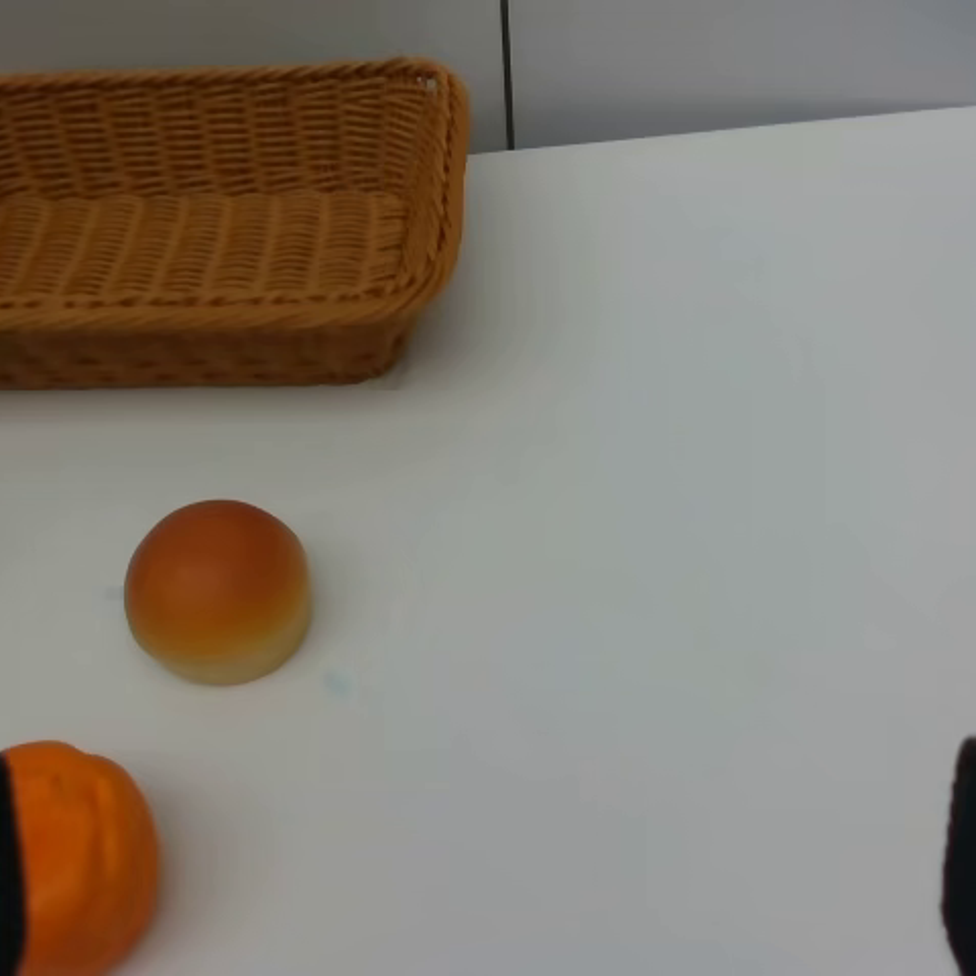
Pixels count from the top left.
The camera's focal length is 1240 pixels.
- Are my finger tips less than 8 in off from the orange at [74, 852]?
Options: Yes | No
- No
